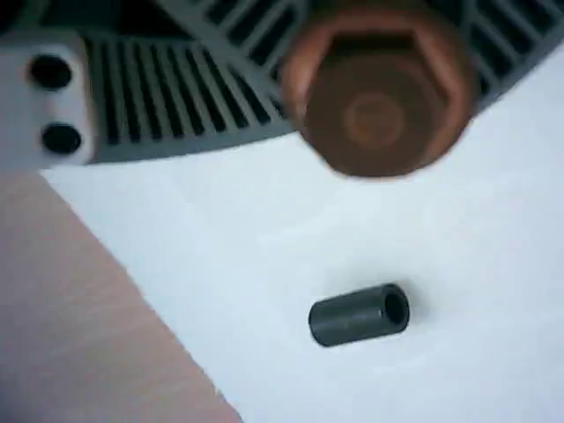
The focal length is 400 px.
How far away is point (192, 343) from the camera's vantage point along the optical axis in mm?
210

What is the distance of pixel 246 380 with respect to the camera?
214mm

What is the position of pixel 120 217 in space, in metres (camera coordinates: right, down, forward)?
(-0.083, 0.006, 0.220)

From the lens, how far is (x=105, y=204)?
0.220 m

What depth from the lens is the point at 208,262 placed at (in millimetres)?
226

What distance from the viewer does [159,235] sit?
0.222 metres

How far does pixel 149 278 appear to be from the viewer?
215mm

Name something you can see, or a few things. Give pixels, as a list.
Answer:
- black sleeve (360, 314)

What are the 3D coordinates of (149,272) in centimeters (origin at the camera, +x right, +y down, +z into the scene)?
(-6.6, 3.6, 21.6)

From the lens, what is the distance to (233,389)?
210 mm

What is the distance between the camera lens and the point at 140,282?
0.212 meters
